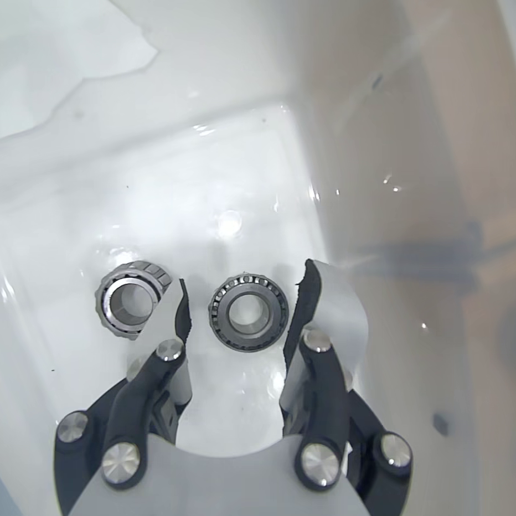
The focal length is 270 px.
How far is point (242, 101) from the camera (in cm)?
12.4
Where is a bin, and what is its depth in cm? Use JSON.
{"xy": [441, 166], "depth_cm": 6.6}
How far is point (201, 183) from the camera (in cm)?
13.1
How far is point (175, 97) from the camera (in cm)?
12.5
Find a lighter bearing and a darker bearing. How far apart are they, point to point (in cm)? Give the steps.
Lighter bearing: pixel (132, 302), depth: about 13.2 cm
Darker bearing: pixel (249, 317), depth: about 13.2 cm
Offset in the image plane: about 5.9 cm
Depth offset = 13.2 - 13.2 = 0.0 cm
Straight-line distance = sqrt(offset in the image plane^2 + depth offset^2) = sqrt(5.9^2 + 0.0^2) = 5.9 cm
